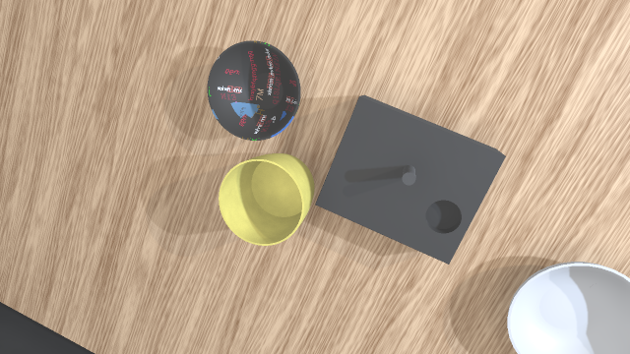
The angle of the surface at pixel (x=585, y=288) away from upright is 86 deg.
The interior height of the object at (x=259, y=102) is 4.8 centimetres.
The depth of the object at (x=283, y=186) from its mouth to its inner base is 8.4 centimetres.
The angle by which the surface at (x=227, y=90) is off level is 53 deg.
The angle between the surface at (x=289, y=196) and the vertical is 90 deg.
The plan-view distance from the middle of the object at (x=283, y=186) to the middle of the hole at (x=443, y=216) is 20.3 centimetres.
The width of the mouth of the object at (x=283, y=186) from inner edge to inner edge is 9.8 centimetres.
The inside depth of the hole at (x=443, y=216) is 1.5 centimetres.
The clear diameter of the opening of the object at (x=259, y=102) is 11.0 centimetres.
